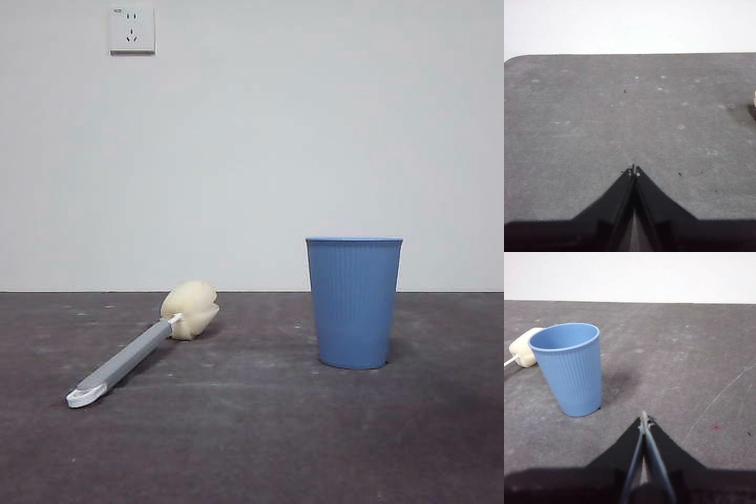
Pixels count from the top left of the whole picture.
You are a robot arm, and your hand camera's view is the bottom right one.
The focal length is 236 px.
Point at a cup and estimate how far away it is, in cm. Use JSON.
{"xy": [570, 369], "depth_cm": 26.9}
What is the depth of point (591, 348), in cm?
27.3
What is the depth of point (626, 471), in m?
0.08
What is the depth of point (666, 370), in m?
0.41
